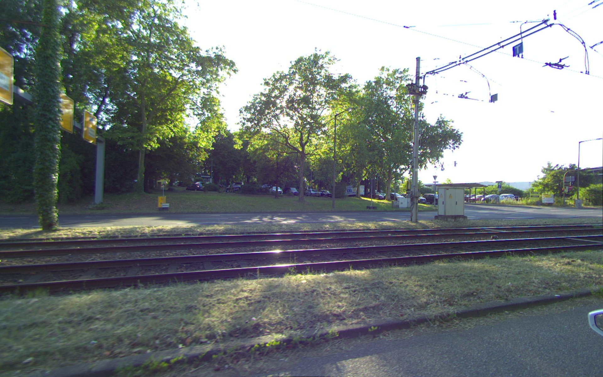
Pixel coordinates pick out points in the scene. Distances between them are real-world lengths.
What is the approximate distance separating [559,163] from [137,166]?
6392 cm

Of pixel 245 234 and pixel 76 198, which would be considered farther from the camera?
pixel 76 198

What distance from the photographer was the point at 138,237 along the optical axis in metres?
9.39

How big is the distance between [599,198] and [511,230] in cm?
6041

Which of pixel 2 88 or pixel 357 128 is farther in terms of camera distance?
pixel 357 128

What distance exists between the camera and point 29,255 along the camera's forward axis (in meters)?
7.23

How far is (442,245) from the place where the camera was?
929cm

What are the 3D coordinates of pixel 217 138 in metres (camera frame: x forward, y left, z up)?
(65.63, 18.36, 10.74)

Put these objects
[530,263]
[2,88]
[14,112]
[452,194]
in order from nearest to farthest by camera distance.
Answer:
[530,263], [2,88], [452,194], [14,112]

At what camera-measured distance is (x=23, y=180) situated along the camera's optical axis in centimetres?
2574

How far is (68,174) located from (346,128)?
26.1 meters

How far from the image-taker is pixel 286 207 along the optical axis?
3084 cm

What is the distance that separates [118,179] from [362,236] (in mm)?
27880

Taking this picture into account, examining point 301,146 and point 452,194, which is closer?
point 452,194

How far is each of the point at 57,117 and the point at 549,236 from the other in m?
17.6

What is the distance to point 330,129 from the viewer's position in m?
37.8

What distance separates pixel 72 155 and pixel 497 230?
31.6 m

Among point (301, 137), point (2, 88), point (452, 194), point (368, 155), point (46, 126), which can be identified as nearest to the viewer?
point (46, 126)

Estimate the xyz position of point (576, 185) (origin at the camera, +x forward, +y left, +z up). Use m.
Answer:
(53.10, -46.84, 0.89)

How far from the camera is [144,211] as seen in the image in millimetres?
25267

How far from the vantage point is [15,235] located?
9.03 m

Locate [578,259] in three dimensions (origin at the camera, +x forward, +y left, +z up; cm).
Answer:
(642, -570, -136)

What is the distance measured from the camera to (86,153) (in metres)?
28.5
